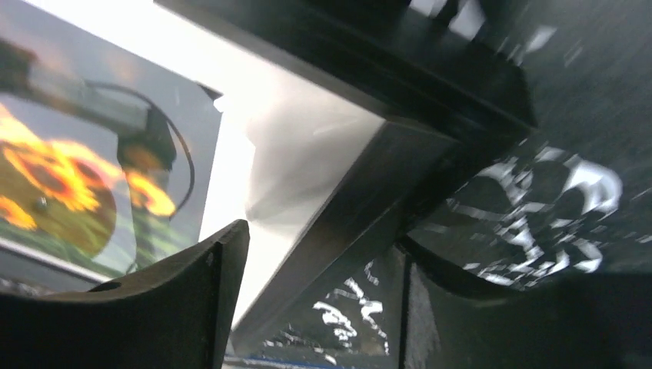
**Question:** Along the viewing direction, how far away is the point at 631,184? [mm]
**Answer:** 103

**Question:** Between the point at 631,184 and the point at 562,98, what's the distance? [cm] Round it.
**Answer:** 4

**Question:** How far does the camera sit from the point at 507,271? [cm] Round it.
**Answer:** 15

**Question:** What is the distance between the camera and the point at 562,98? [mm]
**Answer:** 88

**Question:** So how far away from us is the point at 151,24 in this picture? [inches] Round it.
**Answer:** 3

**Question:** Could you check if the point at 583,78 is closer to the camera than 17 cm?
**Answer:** Yes.

